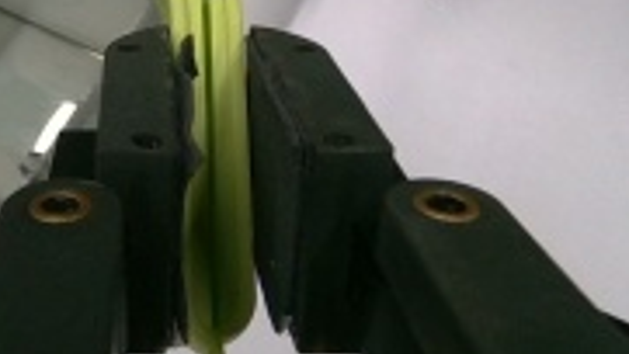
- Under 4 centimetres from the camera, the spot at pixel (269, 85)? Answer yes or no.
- No.
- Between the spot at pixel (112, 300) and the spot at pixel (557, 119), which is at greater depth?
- The spot at pixel (557, 119).
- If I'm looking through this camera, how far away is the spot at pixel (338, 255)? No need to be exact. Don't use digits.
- Eight centimetres.
